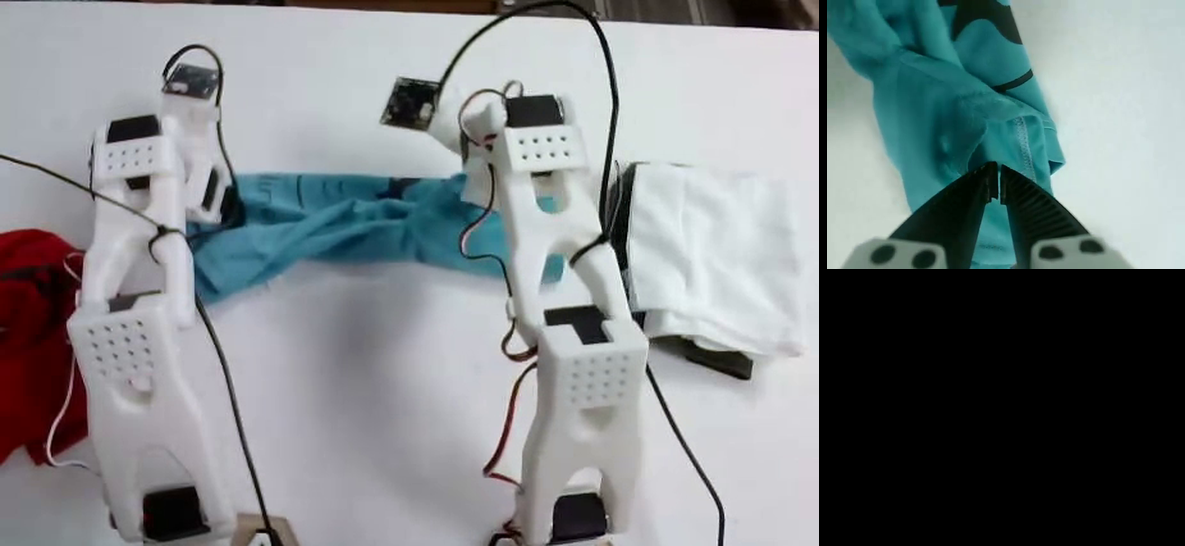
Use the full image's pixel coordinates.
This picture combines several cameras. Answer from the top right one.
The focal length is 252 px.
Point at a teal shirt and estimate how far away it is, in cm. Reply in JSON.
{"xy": [938, 112], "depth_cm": 13.2}
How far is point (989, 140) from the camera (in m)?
0.140
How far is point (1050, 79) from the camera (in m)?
0.162
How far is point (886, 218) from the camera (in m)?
0.167
